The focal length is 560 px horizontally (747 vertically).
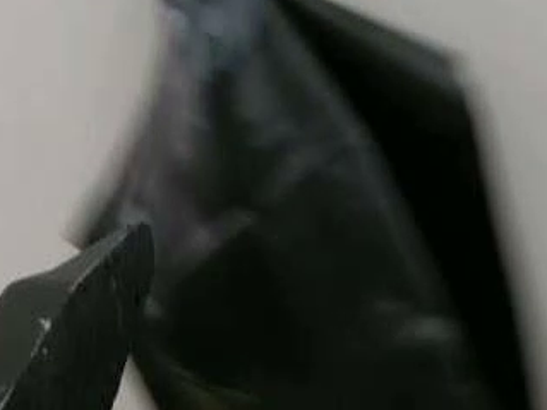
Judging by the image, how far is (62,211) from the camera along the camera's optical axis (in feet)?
1.548

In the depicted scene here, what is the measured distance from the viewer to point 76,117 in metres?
0.444

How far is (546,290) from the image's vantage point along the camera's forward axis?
1.238 feet

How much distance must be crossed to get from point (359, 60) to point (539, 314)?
191mm

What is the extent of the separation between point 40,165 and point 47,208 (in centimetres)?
2.7

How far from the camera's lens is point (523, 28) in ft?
1.109

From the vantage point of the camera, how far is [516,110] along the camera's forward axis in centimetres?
35.2

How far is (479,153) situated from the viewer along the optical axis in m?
0.364

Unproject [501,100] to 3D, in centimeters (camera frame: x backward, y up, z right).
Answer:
(-35.3, 5.1, 14.9)

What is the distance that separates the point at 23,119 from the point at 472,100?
1.114ft

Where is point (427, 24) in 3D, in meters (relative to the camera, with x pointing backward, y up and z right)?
(-0.354, 0.087, 0.100)

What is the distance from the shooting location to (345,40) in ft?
1.128

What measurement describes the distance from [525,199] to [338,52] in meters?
0.148

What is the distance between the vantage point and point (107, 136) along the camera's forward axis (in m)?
0.442

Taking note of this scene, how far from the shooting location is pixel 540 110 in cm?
34.8

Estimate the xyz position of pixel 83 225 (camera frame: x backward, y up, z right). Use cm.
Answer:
(-47.0, -1.3, -15.3)
